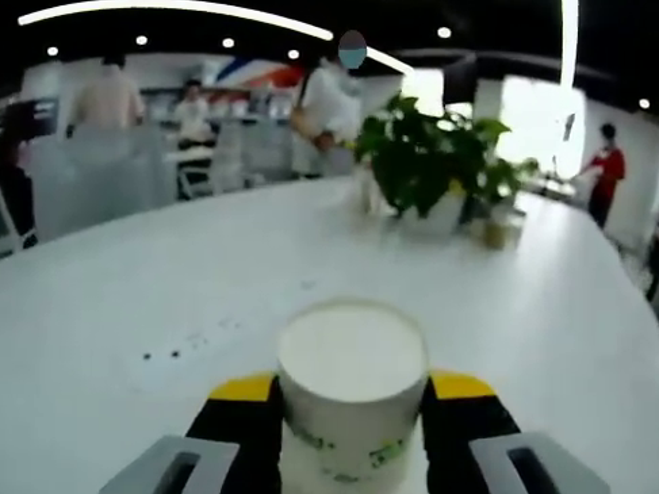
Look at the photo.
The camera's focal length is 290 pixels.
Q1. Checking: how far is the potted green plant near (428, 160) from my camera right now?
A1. 50.4 centimeters

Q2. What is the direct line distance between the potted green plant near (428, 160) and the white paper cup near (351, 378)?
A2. 50.3 centimeters

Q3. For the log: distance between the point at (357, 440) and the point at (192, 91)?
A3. 430.2 centimeters

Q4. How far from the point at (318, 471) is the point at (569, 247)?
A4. 87.3 centimeters

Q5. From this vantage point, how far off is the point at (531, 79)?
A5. 340.7 centimeters

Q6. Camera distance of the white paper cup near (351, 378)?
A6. 8.0 centimeters

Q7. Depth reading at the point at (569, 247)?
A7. 61.6 centimeters

